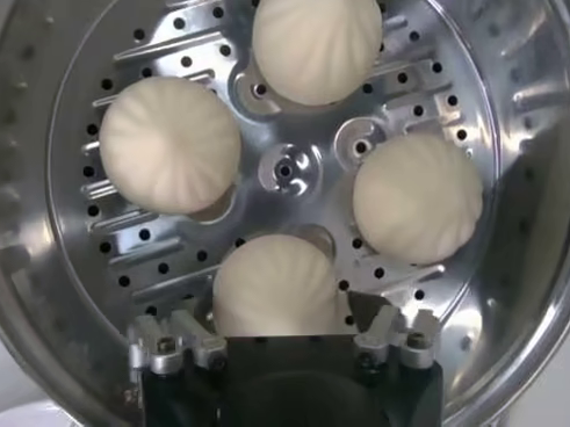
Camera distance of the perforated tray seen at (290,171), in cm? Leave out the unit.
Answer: 23.6
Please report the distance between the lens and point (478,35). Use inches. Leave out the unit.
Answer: 8.9
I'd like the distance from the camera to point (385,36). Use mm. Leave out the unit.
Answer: 240
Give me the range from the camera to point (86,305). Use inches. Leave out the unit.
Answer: 8.5
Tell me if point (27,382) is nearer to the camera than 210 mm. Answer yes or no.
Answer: no
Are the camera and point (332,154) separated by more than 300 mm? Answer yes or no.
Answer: no
